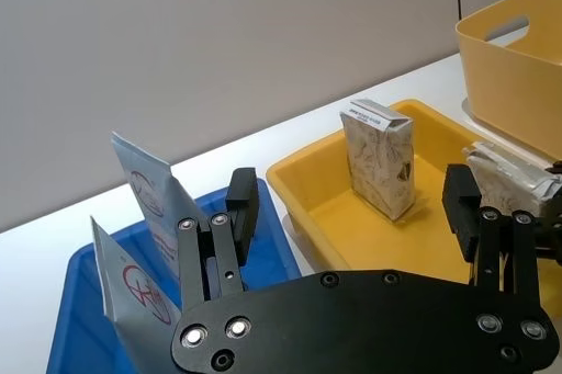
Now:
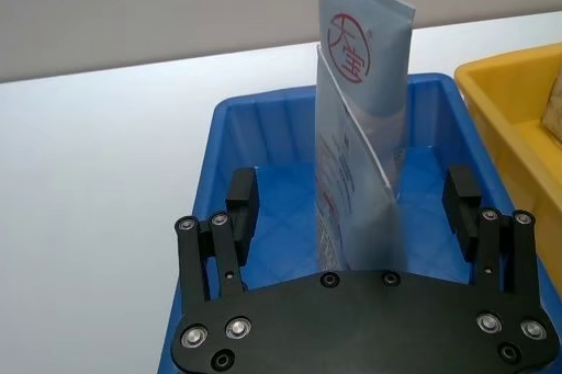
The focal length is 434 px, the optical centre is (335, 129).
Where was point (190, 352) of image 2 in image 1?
on the gripper
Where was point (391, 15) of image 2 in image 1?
[159, 169]
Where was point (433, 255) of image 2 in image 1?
hidden
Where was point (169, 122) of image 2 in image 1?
[35, 281]
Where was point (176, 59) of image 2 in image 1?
[37, 218]
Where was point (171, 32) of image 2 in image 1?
[26, 195]
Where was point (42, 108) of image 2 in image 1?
out of view
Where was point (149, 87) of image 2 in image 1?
[12, 252]
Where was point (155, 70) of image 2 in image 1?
[17, 234]
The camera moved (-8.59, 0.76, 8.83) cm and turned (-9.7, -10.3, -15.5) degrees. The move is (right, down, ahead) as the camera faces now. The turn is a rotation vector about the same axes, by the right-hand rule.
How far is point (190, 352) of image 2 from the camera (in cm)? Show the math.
Same point in image 1: it moves with the camera, so can't triangulate
Estimated depth ≈ 10.5 cm
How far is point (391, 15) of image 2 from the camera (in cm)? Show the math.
Same point in image 1: (159, 169)
Lens distortion: small
With the camera's turn undone = (159, 169) rotated by (9.7, 10.3, 15.5) degrees = (249, 60)
Parallax in x = 249 - 391 = -142 px
Pixels from centre = 249 - 335 = -86 px
Depth = (focal length × move right - pixels from centre × move ahead) / parallax = (434 × (-8.59) - (-86) × 8.83) / (-142) = (-3728.06 - (-759.38)) / (-142) = -2968.68 / (-142) = 20.9 cm
